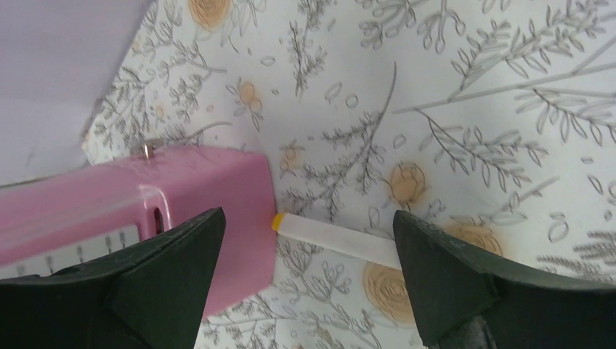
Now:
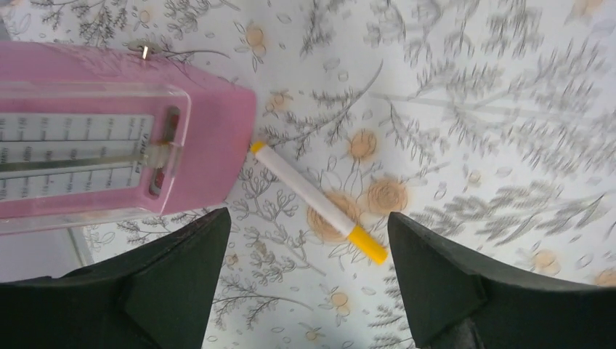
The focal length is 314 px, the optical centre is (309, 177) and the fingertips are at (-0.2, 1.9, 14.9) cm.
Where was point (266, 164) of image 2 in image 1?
[292, 236]
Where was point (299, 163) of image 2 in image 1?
[335, 225]
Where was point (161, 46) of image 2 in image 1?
[177, 135]
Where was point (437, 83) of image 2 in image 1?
[487, 59]
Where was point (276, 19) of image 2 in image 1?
[261, 66]
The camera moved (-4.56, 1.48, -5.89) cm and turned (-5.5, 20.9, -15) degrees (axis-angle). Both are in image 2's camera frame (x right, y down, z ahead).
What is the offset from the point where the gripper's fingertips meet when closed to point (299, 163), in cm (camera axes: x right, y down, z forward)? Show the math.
In image 1: (335, 225)
Lens distortion: small
With the camera's turn undone = (335, 225) rotated by (5.5, -20.9, 15) degrees = (210, 186)
Shift in x = 210 - 299 = -89 px
Pixels from centre = 210 - 309 = -99 px
Depth = (focal length * move right - pixels from centre * move ahead) / shift = (314 * (-4.56) - (-99) * (-5.89)) / (-89) = (-1431.84 - 583.11) / (-89) = -2014.95 / (-89) = 22.6 cm
Right of the camera = (x - centre x) * depth / focal length = (299 - 309) * 22.6 / 314 = -0.7 cm
Down from the camera = (y - centre y) * depth / focal length = (163 - 177) * 22.6 / 314 = -1.0 cm
Offset = (right, down, depth) - fingertips = (-0.7, -1.0, 22.6) - (-0.2, 1.9, 14.9) = (-0.5, -2.9, 7.7) cm
Is that point where the fingertips would close? no
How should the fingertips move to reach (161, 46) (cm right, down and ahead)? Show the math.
In image 1: (177, 135)
Lens distortion: small
With the camera's turn undone = (177, 135) rotated by (5.5, -20.9, 15) degrees = (31, 27)
Shift in x = 31 - 161 = -130 px
Pixels from centre = 31 - 309 = -278 px
Depth = (focal length * move right - pixels from centre * move ahead) / shift = (314 * (-4.56) - (-278) * (-5.89)) / (-130) = (-1431.84 - 1637.42) / (-130) = -3069.26 / (-130) = 23.6 cm
Right of the camera: about -11.3 cm
Down from the camera: about -10.0 cm
Offset = (right, down, depth) - fingertips = (-11.3, -10.0, 23.6) - (-0.2, 1.9, 14.9) = (-11.1, -11.9, 8.7) cm
Is that point where the fingertips would close? no
